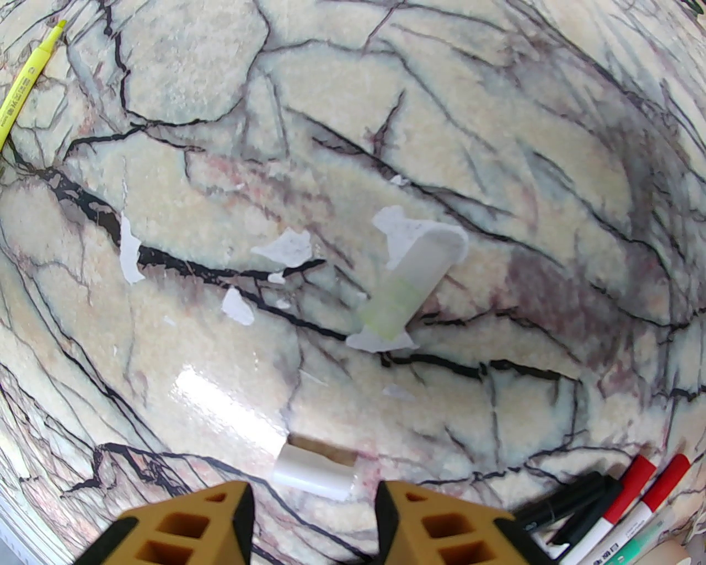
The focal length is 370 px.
If someone at the camera is told to take the rightmost of the two, which do they pick, the white cap at (302,469) or the black pen at (587,489)?
Answer: the black pen
Which side edge, left or right, would the black pen at (587,489) leave the frame through if it took the shortest horizontal path out?
Answer: right
